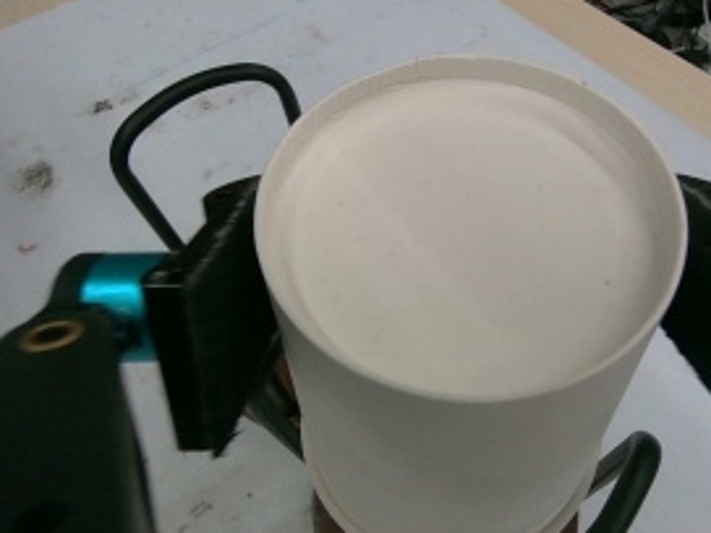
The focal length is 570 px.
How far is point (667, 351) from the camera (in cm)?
27.2
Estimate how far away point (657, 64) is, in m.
0.394
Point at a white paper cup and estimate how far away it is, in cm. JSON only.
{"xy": [474, 231], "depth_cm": 8.6}
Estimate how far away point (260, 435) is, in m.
0.256
